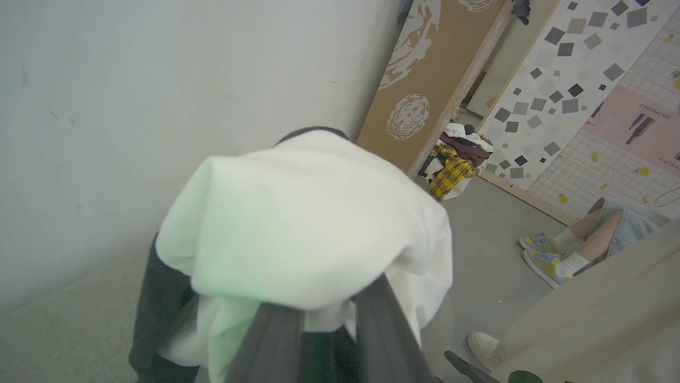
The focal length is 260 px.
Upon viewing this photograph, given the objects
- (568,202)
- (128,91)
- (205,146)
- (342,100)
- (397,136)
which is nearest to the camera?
(128,91)

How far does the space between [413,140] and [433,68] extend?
26.3 centimetres

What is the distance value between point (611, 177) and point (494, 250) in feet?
4.04

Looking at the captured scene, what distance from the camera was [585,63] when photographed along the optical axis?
1.69 m

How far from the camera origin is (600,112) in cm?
174.8

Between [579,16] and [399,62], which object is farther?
[579,16]

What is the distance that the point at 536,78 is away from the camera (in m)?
1.86

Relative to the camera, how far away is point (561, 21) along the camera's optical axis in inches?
65.63

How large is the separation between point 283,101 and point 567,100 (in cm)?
216.5

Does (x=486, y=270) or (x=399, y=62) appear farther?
(x=486, y=270)

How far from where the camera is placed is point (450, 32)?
82.1cm

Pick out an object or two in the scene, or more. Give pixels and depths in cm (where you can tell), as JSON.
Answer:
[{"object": "garment", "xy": [298, 223]}, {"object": "brown cardboard panel", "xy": [425, 69], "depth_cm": 91.5}]

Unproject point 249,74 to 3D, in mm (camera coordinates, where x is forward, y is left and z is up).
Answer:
(536, 180, 229)

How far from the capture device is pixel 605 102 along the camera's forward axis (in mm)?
1714

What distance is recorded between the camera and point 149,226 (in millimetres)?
573

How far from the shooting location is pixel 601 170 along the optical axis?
186.5cm

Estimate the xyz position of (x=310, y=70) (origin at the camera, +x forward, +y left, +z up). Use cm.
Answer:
(67.0, 7.0, 29.6)

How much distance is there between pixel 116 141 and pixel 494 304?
58.38 inches
